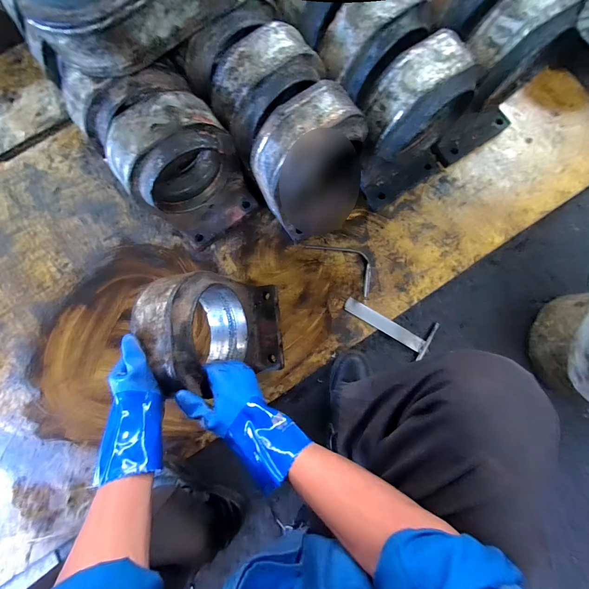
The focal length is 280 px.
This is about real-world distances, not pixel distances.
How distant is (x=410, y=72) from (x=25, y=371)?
1.136m

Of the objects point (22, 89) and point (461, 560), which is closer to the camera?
point (461, 560)

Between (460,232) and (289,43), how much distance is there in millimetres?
608

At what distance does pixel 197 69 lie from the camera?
548 millimetres

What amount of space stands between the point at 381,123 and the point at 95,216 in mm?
778

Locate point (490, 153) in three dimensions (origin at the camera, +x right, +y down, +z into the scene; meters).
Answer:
(0.565, -0.407, 0.810)

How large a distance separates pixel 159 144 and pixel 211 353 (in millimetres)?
412

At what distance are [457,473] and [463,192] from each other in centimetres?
76.0

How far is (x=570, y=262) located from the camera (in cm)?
78.5

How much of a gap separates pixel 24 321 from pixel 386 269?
1001mm

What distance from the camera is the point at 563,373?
0.654 m

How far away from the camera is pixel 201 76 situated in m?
0.557

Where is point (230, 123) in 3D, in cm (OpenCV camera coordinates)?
(-12.4, -33.0, 54.2)

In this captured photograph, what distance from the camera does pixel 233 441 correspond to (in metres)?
0.412

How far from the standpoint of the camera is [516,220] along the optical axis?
786 millimetres

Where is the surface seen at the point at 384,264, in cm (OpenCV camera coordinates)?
(24.4, -8.1, 76.2)

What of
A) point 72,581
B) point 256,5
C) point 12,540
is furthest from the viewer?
point 12,540

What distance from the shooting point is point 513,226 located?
784mm

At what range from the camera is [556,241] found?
0.795 metres

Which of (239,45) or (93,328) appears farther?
(93,328)

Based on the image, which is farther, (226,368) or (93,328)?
(93,328)

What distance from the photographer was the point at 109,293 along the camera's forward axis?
777 mm

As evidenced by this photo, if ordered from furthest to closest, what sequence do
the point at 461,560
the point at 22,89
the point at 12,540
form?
the point at 22,89 > the point at 12,540 > the point at 461,560
